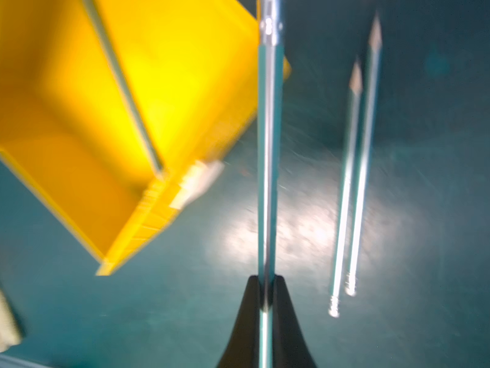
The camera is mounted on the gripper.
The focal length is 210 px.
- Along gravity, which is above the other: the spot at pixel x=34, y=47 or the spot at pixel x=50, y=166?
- It's the spot at pixel x=50, y=166.
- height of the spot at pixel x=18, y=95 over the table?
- Its height is 2.9cm.
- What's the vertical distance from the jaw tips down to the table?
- I'd estimate 8.0cm.
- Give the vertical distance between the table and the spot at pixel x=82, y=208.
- It's 4.7cm up.
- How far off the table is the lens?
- It's 15.8cm up.
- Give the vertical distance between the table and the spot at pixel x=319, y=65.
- Its height is 0.0cm.
